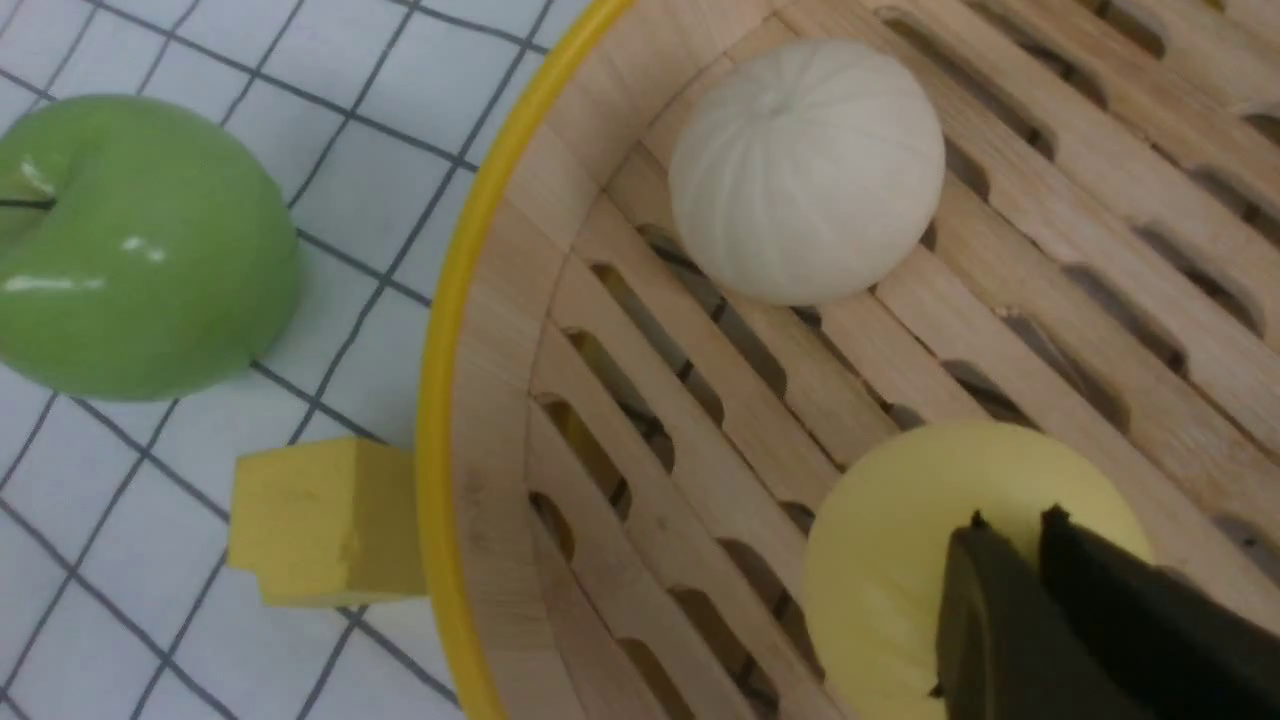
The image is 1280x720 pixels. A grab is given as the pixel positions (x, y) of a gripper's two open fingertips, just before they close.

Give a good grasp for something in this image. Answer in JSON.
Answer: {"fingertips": [[650, 281], [998, 123]]}

